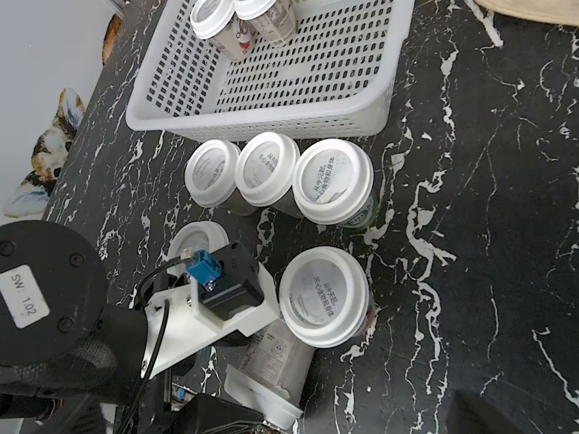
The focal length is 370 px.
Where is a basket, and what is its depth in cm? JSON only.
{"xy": [312, 88], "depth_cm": 45.7}
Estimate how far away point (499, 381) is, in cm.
26.9
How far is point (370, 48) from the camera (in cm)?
43.0
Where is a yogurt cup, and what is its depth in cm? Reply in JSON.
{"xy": [268, 157], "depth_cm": 36.5}
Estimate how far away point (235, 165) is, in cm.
38.4
